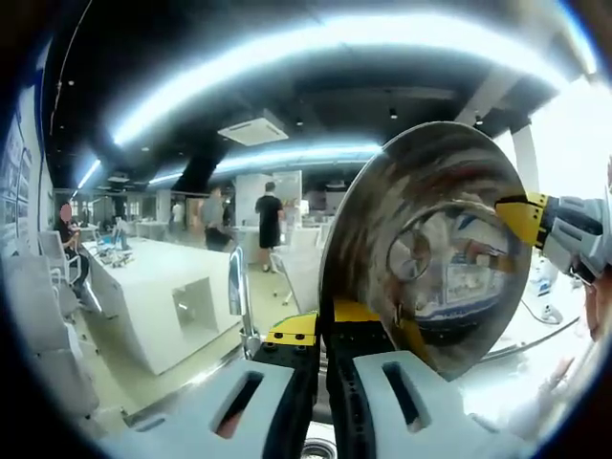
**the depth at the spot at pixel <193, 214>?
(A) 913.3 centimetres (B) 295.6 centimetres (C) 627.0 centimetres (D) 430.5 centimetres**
D

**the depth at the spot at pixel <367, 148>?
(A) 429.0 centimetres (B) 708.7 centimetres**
A

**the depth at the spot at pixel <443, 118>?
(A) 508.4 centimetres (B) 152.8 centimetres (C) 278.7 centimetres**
C

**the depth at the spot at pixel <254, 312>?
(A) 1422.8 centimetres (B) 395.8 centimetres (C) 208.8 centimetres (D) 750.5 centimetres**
C

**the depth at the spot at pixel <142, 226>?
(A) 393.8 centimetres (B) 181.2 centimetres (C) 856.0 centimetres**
A

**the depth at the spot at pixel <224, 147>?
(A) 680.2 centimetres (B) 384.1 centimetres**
B

